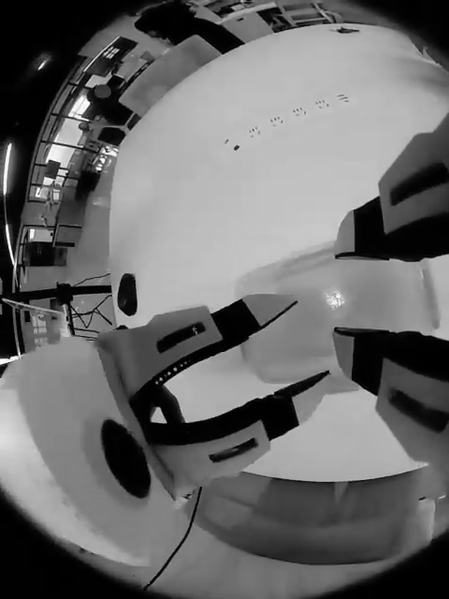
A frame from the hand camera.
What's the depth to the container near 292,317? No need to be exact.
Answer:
9in
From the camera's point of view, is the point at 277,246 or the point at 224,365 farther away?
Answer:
the point at 224,365
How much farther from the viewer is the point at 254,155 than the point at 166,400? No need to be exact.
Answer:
5in
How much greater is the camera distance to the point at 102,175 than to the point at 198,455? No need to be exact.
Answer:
101in
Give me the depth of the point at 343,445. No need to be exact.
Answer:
8in
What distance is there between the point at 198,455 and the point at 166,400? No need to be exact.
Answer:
2in
